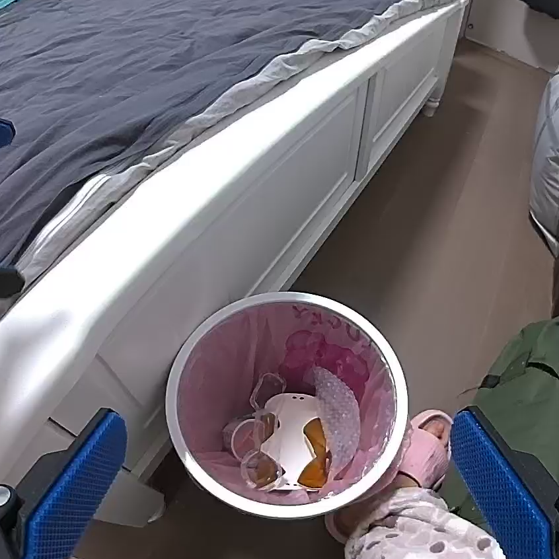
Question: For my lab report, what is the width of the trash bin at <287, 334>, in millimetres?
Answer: 254 mm.

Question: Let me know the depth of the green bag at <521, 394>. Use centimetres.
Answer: 47.0 cm.

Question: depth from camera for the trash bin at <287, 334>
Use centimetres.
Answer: 52.5 cm.

